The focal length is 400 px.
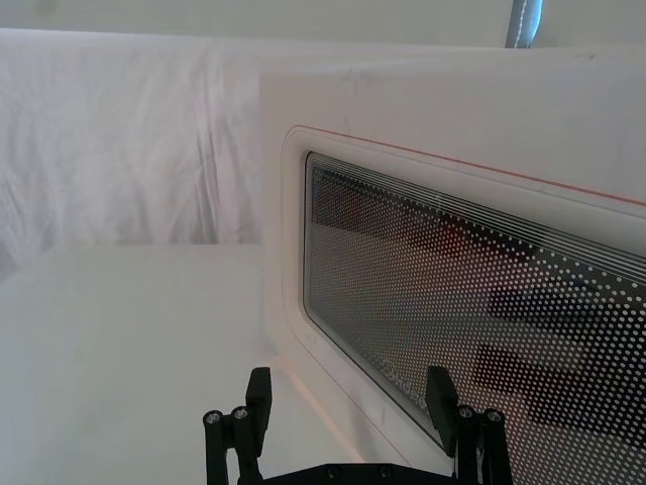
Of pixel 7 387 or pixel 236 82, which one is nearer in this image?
pixel 7 387

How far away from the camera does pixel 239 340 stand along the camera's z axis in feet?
1.345

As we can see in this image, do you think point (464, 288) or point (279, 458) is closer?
point (464, 288)

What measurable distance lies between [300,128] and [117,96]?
477 mm

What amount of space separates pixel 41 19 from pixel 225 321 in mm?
743

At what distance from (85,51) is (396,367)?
2.081ft

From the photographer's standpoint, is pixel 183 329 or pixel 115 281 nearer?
pixel 183 329

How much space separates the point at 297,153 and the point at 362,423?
0.190 m

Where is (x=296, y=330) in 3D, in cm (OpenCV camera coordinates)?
(-2.4, 7.2, 33.0)

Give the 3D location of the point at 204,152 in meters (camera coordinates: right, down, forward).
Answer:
(-0.196, -0.147, 0.644)

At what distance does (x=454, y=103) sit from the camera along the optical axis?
163mm

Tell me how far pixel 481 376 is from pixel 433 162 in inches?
4.06

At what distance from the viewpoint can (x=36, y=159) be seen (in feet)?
2.025

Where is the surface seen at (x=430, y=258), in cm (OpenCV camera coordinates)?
(5.2, 0.7, 20.0)

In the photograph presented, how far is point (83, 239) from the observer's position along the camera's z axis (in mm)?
659

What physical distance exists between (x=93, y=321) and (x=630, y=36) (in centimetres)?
114.6

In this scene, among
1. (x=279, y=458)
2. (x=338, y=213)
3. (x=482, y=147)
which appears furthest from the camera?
(x=279, y=458)

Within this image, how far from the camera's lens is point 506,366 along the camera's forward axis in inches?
7.08

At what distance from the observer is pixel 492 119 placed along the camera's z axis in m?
0.151

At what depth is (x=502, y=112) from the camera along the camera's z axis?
0.494 feet

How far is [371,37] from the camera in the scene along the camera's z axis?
0.839 meters

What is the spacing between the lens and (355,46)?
625 millimetres

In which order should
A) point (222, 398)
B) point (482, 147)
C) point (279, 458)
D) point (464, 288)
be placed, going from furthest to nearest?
point (222, 398), point (279, 458), point (464, 288), point (482, 147)
